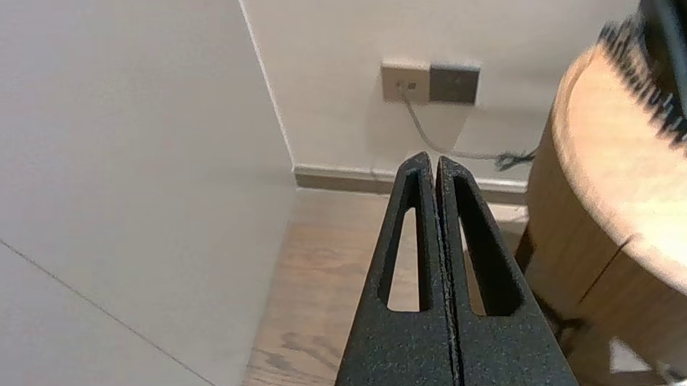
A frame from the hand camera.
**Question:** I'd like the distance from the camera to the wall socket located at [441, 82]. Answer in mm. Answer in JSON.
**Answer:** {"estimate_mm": 838}

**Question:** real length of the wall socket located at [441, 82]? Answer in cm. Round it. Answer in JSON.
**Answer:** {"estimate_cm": 17}

